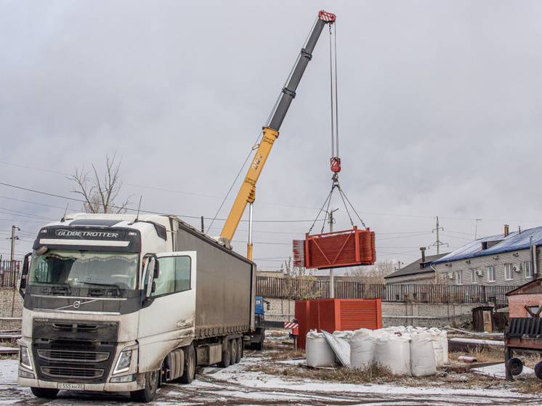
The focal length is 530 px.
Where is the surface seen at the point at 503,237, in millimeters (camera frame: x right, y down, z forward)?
(23600, 3472, 53906)

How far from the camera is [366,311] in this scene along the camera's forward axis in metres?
18.4

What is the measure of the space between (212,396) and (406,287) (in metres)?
33.6

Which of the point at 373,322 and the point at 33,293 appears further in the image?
the point at 373,322

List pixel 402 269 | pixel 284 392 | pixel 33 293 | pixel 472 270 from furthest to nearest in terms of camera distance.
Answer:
pixel 402 269 > pixel 472 270 > pixel 284 392 > pixel 33 293

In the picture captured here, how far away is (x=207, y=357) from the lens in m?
13.0

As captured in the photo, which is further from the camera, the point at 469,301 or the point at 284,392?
the point at 469,301

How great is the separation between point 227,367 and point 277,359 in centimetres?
264

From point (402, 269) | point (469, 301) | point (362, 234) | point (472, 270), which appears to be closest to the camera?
point (362, 234)

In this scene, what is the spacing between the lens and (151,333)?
9.03 metres

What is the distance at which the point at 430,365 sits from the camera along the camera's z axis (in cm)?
1248

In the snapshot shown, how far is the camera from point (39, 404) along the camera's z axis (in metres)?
8.63

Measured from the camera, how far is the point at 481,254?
4975 cm

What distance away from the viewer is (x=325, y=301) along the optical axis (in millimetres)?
18672

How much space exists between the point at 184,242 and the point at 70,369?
11.0 feet

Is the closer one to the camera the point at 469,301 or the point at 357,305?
the point at 357,305

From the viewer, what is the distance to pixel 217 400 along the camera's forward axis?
9266 millimetres

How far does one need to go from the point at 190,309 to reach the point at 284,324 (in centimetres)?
1504

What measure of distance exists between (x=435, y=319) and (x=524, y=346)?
2839cm

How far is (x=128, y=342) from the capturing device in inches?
337

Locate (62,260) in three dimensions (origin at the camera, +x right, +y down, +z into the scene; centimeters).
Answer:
(-351, 97, 894)

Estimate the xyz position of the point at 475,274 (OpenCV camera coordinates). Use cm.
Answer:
(1971, 686, 5109)

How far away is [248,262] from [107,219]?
9.22 meters
